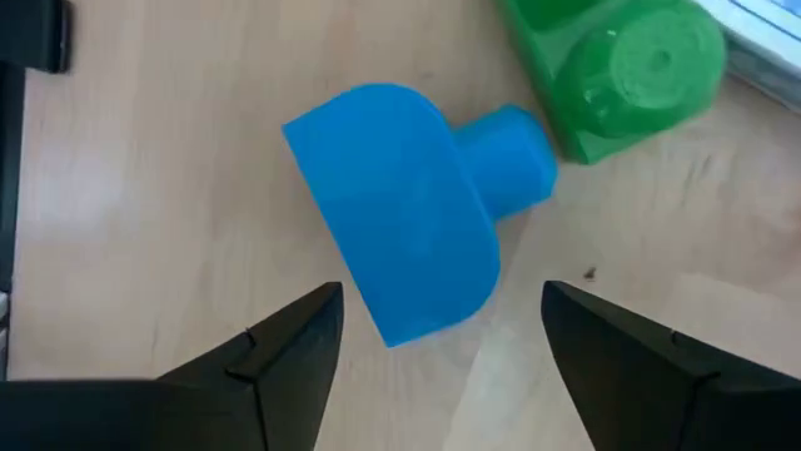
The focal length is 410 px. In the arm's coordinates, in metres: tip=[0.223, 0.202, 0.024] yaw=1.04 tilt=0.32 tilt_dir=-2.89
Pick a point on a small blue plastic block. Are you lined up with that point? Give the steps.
Small blue plastic block: pixel (394, 207)
Where the gripper would land: (441, 297)
Gap right in the image ≈ -0.009 m
Gap up in the image ≈ 0.025 m
Image right, in the arm's axes = (cos(yaw), sin(yaw)) = (cos(1.04), sin(1.04)) = (0.506, 0.862)
Image up, in the arm's axes = (-sin(yaw), cos(yaw)) = (-0.862, 0.506)
Move = gap right × image right + gap up × image up = -0.009 × (0.506, 0.862) + 0.025 × (-0.862, 0.506) = (-0.026, 0.005) m
Goal = tip + move = (0.223, 0.202) + (-0.026, 0.005) = (0.197, 0.207) m
Distance to move = √((-0.026)² + 0.005²) = 0.026 m
Lined up (within 0.02 m)? 0.026 ≥ 0.02, so no
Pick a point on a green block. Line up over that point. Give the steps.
Green block: pixel (618, 69)
Where the gripper would land: (441, 297)
Gap right in the image ≈ 0.038 m
Gap up in the image ≈ 0.055 m
Image right, in the arm's axes = (cos(yaw), sin(yaw)) = (cos(1.04), sin(1.04)) = (0.506, 0.862)
Image up, in the arm's axes = (-sin(yaw), cos(yaw)) = (-0.862, 0.506)
Move = gap right × image right + gap up × image up = 0.038 × (0.506, 0.862) + 0.055 × (-0.862, 0.506) = (-0.028, 0.061) m
Goal = tip + move = (0.223, 0.202) + (-0.028, 0.061) = (0.195, 0.263) m
Distance to move = √((-0.028)² + 0.061²) = 0.067 m
Lined up already (within 0.02 m)? 0.067 ≥ 0.02, so no
